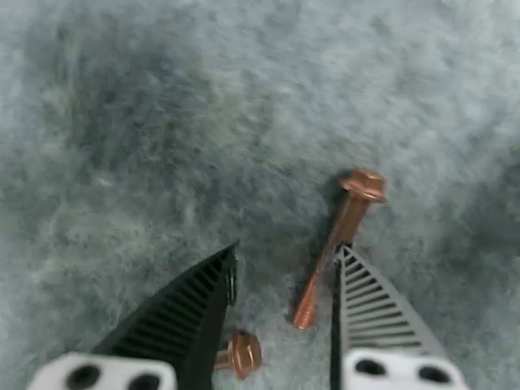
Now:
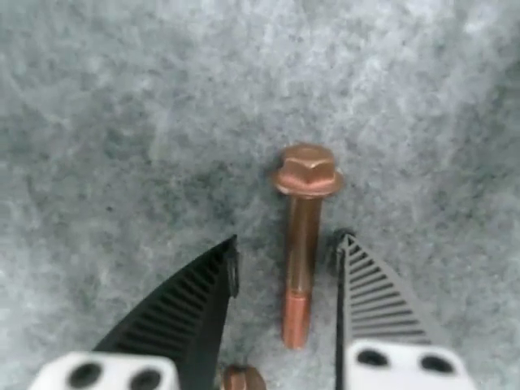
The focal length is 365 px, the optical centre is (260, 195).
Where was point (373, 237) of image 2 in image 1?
[391, 259]
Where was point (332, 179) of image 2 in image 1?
[381, 197]
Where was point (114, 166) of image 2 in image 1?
[231, 138]
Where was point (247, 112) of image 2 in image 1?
[337, 135]
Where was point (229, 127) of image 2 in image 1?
[321, 140]
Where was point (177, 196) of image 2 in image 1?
[263, 175]
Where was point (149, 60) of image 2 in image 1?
[289, 79]
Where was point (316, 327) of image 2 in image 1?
[321, 321]
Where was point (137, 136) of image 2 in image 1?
[257, 123]
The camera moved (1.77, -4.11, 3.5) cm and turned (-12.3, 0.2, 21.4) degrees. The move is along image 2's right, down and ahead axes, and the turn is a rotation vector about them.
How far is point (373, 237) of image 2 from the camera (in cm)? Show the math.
In image 1: (391, 259)
Lens distortion: small
With the camera's turn undone = (391, 259) rotated by (12.3, -0.2, -21.4) degrees = (389, 130)
Parallax in y = 130 - 237 = -107 px
Pixels from centre = 130 - 195 = -65 px
Depth = (focal length · move down - pixels from centre · move ahead) / parallax = (365 · (-4.11) - (-65) · 3.5) / (-107) = (-1500.15 - (-227.5)) / (-107) = -1272.65 / (-107) = 11.9 cm
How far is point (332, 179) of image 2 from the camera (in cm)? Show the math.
In image 1: (381, 197)
Lens distortion: small
With the camera's turn undone = (381, 197) rotated by (12.3, -0.2, -21.4) degrees = (361, 73)
Parallax in y = 73 - 179 = -106 px
Pixels from centre = 73 - 195 = -122 px
Depth = (focal length · move down - pixels from centre · move ahead) / parallax = (365 · (-4.11) - (-122) · 3.5) / (-106) = (-1500.15 - (-427)) / (-106) = -1073.15 / (-106) = 10.1 cm
